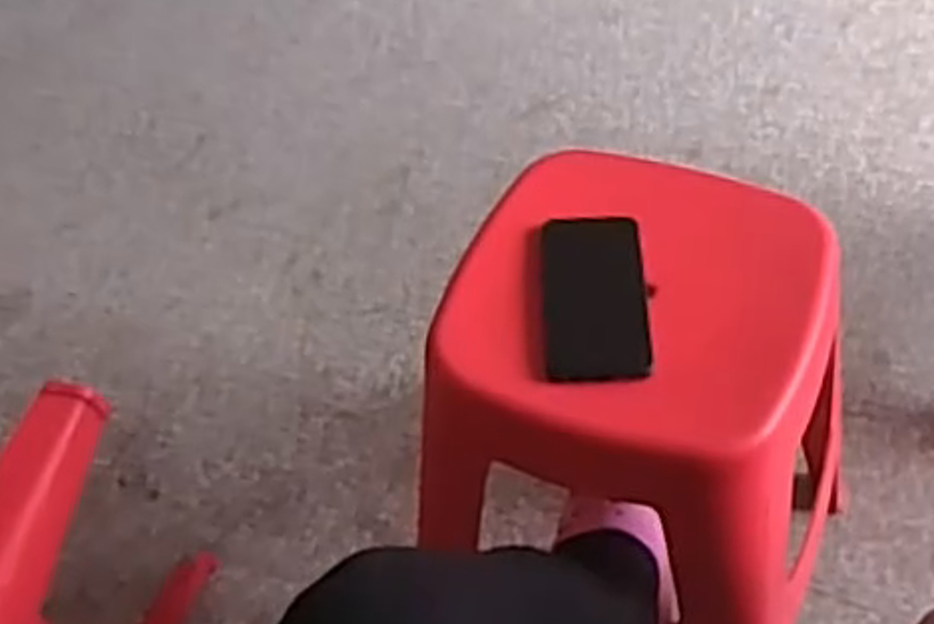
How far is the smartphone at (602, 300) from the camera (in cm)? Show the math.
Opposite edges: (594, 217), (594, 384)
True span across the view ≈ 13.0 cm
Span in the image = 384 − 217 = 167 px
Focal length ≈ 1230 px
Distance = focal length × true span / span in the image = 1230 × 13.0 / 167 = 95.7 cm
